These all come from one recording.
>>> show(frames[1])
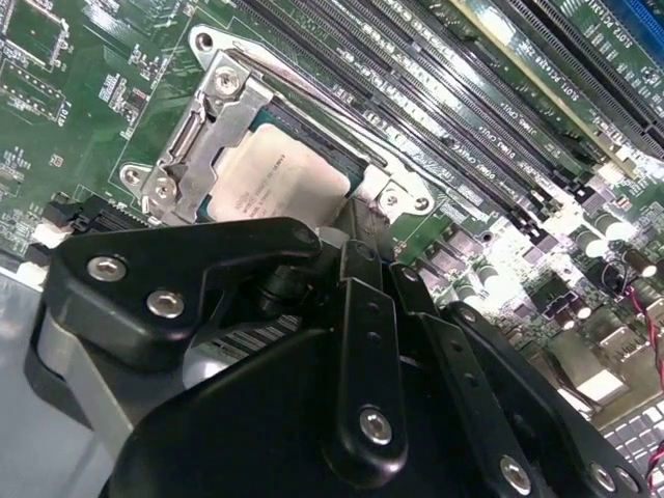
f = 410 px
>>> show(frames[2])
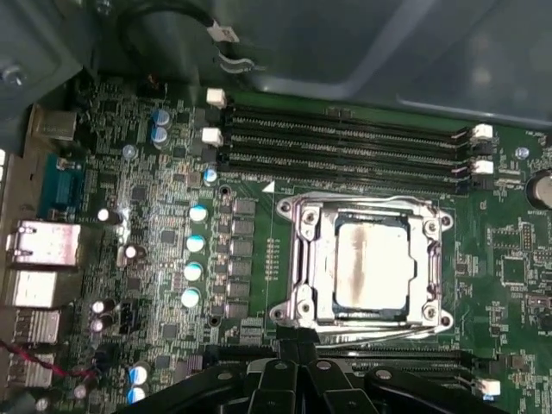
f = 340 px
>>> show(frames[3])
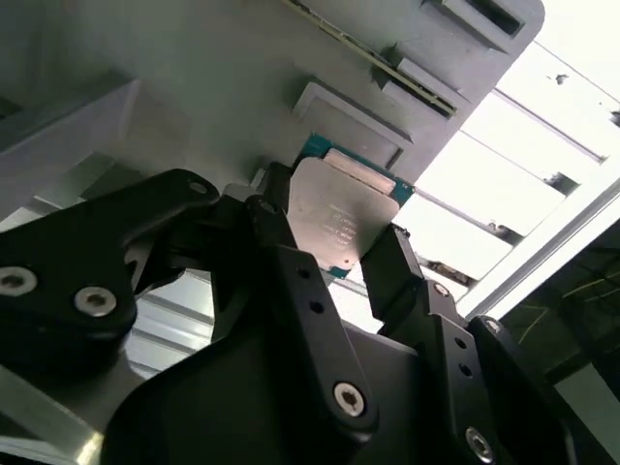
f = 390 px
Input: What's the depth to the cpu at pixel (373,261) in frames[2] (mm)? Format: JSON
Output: {"result_mm": 181}
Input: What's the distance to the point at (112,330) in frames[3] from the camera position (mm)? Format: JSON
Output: {"result_mm": 60}
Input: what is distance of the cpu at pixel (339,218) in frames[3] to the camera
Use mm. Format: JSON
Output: {"result_mm": 151}
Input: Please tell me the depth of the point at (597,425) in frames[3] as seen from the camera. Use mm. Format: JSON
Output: {"result_mm": 1376}
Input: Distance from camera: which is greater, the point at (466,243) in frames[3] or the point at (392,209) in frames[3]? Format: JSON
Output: {"result": "point at (466,243) in frames[3]"}
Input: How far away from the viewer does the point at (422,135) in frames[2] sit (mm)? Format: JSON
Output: {"result_mm": 199}
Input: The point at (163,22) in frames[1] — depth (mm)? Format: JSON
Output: {"result_mm": 130}
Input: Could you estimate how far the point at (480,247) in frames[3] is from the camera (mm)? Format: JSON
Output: {"result_mm": 232}
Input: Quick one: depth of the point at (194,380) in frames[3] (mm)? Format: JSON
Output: {"result_mm": 63}
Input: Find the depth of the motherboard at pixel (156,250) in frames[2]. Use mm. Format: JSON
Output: {"result_mm": 173}
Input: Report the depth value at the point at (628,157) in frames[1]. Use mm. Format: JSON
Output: {"result_mm": 151}
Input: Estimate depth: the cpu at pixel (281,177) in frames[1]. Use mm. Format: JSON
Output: {"result_mm": 147}
